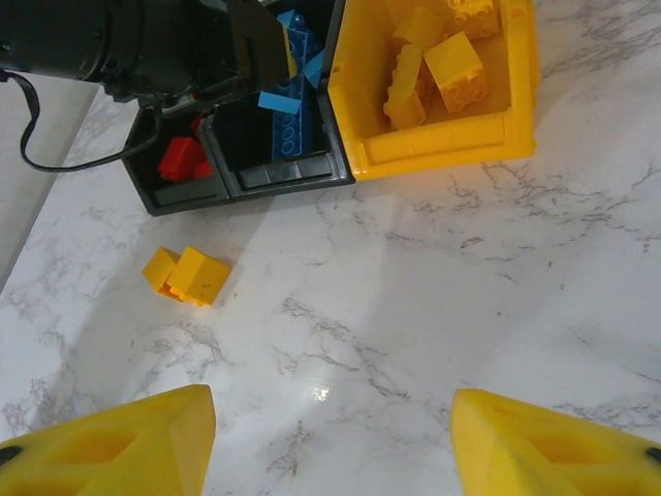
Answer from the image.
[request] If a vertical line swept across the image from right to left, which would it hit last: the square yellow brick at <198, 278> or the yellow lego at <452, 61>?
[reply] the square yellow brick
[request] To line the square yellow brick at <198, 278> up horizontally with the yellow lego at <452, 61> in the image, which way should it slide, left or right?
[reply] right
